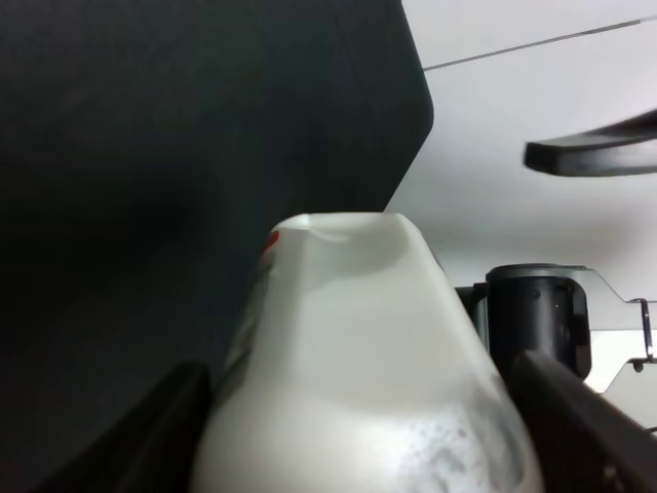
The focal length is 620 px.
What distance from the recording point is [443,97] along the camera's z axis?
28.58 inches

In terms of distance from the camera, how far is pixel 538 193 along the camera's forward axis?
0.698 m

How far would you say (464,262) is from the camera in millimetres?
789

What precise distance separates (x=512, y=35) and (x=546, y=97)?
0.074 metres

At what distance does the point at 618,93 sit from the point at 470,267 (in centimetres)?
26.1

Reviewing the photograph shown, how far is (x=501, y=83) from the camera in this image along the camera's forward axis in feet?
2.266

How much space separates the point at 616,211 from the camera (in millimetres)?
662

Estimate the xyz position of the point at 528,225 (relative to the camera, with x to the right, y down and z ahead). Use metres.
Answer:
(0.222, -0.028, 0.717)

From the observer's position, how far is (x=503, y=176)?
72.7 cm

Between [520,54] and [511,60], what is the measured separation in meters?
0.011

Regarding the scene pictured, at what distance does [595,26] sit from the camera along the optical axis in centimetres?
62.6

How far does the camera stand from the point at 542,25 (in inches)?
25.51

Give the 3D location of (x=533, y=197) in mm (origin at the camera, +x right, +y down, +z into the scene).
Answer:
(223, -59, 702)

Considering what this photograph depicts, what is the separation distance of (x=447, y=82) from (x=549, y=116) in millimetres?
121

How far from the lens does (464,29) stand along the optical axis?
0.687 metres

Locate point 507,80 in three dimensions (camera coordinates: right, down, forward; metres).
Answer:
(0.189, -0.186, 0.686)

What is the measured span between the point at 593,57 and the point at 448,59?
0.154 meters
